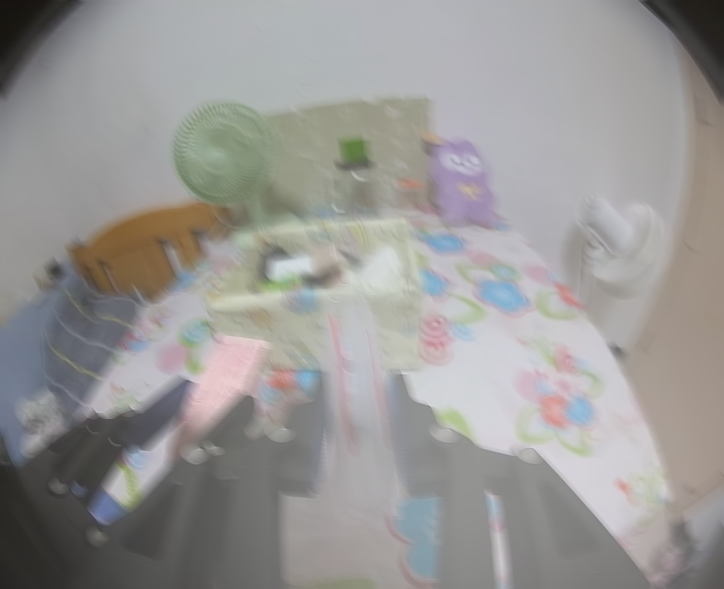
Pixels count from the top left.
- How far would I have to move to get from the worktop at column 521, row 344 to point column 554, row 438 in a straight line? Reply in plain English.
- It comes to 4.6 inches.
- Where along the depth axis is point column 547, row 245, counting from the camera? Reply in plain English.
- Point column 547, row 245 sits about 27.3 inches away.
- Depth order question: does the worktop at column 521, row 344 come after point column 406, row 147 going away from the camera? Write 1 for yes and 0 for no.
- 0
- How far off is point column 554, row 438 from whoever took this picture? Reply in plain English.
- 7.1 inches.
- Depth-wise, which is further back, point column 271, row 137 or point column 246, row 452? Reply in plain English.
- Point column 271, row 137 is further.
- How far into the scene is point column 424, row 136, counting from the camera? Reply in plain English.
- Point column 424, row 136 sits about 21.7 inches away.
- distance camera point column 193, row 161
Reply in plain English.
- About 16.0 inches.
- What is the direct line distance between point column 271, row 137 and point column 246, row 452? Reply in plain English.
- 20.2 inches or so.
